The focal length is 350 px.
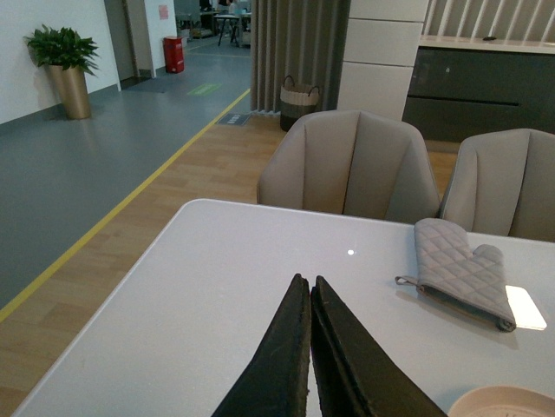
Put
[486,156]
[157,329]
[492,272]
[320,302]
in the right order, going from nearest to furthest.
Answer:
[320,302], [157,329], [492,272], [486,156]

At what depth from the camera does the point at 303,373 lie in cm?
6.6

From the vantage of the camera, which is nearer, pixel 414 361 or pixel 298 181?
pixel 414 361

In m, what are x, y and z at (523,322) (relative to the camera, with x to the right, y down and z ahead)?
(0.383, 0.170, 0.533)

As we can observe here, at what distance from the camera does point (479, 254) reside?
0.639 m

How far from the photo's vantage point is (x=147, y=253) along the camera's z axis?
66.4 cm

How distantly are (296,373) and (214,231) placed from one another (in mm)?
688

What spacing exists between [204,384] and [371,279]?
1.085 feet

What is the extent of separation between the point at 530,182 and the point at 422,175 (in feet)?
0.918

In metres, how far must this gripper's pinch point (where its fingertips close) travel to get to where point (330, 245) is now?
0.612

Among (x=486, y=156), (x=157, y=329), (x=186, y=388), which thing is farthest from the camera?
(x=486, y=156)

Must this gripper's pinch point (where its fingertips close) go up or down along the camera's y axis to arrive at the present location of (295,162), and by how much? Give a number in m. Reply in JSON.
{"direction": "up", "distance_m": 0.149}

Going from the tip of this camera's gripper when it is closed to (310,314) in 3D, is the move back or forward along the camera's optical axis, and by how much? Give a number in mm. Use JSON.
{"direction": "back", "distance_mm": 20}

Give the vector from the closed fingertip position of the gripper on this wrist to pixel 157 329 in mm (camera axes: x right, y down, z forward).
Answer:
(-185, 150, 405)

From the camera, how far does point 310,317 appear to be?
81mm

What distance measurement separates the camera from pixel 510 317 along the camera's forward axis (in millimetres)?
499

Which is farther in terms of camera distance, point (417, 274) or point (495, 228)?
point (495, 228)

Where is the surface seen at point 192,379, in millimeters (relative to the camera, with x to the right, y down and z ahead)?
(-108, 212, 440)

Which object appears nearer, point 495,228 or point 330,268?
point 330,268

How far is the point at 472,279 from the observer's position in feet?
1.882

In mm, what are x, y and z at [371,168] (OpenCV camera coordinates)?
(241, -115, 883)

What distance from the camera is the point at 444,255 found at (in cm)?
63.0

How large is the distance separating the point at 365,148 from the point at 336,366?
85.0cm

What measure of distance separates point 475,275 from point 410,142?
0.377 m

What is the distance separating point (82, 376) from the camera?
0.438 meters

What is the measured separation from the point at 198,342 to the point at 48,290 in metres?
1.351

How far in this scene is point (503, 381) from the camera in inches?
17.55
